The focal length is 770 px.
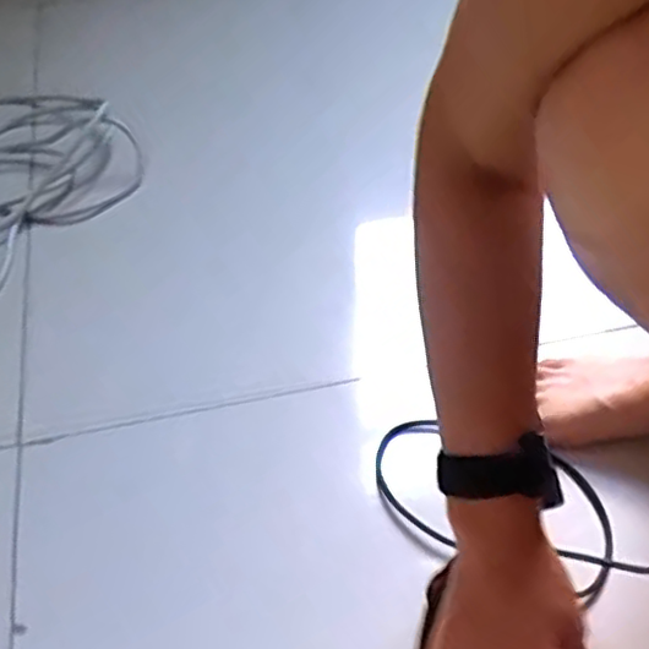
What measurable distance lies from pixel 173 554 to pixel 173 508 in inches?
1.52

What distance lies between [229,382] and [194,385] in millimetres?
113

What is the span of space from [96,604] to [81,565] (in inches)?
1.34

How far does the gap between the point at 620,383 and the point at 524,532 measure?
0.227 metres

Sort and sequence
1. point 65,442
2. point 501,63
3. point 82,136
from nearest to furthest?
point 501,63, point 65,442, point 82,136

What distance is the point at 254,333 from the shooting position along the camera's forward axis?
138.5 centimetres

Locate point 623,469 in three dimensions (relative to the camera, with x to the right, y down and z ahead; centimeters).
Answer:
(24.1, 11.7, 59.6)

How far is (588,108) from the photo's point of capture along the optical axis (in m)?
0.273

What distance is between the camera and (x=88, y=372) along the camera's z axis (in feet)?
3.259

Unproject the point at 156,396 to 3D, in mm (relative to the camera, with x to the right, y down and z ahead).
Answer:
(-245, 111, 1159)

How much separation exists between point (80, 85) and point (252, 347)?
47.9 cm

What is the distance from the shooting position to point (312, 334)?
1.496m

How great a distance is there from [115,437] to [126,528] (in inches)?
2.94

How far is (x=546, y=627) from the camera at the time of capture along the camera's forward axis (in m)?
0.395

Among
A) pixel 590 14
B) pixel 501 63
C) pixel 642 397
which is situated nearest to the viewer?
pixel 590 14

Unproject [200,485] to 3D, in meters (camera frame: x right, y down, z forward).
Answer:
(-0.105, 0.140, 0.656)

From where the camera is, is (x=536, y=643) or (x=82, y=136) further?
(x=82, y=136)

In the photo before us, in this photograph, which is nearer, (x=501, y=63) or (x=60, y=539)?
(x=501, y=63)

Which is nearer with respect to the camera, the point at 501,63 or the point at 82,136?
the point at 501,63

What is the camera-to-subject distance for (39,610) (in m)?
0.597

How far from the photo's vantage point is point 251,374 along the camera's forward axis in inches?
55.05

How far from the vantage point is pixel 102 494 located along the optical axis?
0.624 metres

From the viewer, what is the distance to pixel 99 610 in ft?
2.010
